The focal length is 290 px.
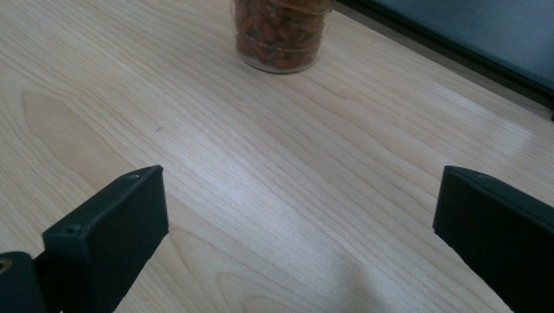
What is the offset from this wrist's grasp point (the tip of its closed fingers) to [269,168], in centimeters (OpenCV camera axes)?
(-1.2, 0.0, 4.0)

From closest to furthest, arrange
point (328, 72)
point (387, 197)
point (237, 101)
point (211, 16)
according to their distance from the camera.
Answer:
1. point (387, 197)
2. point (237, 101)
3. point (328, 72)
4. point (211, 16)

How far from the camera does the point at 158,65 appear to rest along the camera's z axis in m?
0.188

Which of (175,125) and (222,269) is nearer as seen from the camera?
(222,269)

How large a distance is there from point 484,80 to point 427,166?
0.101 m

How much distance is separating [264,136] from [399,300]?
0.104 m

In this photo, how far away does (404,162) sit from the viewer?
0.161m

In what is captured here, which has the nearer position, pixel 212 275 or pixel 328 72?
pixel 212 275

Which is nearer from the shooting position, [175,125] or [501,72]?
[175,125]

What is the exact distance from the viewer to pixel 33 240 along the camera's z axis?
0.124 metres

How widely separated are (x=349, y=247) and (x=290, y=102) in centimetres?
9.3

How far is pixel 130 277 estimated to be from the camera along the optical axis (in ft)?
0.225

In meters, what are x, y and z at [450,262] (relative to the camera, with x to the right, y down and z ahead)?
(0.082, 0.050, 0.133)

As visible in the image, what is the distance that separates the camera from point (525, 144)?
0.577 ft

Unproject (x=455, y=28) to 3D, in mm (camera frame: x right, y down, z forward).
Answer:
(144, -104, 227)

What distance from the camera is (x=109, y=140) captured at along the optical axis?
0.505 feet

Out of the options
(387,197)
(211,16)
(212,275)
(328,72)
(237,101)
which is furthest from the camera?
(211,16)

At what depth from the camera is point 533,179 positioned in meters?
0.162

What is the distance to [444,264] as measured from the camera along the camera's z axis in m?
0.132

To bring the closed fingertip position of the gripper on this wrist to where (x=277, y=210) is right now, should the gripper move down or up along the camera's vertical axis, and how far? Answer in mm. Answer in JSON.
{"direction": "down", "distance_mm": 20}

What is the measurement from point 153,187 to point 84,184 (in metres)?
0.087

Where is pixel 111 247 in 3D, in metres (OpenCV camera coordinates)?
(-0.036, 0.020, 0.061)

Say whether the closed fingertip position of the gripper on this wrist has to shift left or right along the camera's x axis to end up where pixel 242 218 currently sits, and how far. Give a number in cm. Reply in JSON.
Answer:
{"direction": "left", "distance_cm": 2.5}

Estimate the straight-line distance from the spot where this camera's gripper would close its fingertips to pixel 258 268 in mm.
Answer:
48

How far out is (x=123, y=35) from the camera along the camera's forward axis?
0.661 ft

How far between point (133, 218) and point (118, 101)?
126mm
